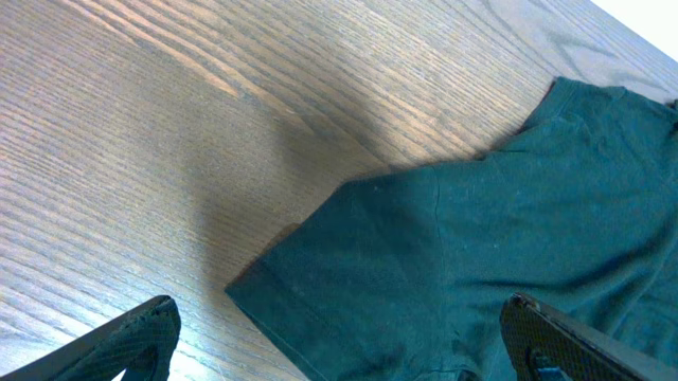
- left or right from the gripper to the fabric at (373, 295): right
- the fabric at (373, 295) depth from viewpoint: 25 cm
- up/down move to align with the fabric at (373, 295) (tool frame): 10 cm down
